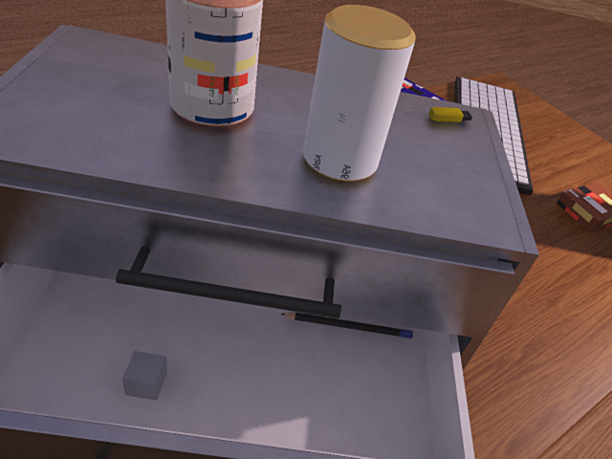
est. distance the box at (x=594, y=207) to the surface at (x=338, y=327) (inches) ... 19.6
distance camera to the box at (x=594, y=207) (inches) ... 30.9
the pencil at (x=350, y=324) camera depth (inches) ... 22.1
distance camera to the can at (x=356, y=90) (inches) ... 14.3
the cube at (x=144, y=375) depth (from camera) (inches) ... 18.3
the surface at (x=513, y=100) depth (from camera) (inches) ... 40.7
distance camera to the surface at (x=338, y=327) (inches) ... 22.3
